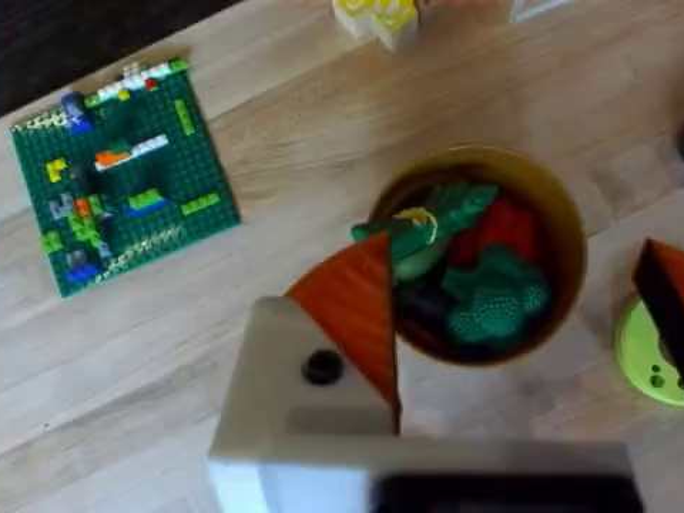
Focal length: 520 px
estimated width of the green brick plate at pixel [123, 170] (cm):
16.8
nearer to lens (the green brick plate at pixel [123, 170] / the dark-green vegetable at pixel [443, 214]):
dark-green vegetable
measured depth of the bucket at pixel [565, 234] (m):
0.357
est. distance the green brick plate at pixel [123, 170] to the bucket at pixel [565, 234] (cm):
37.7
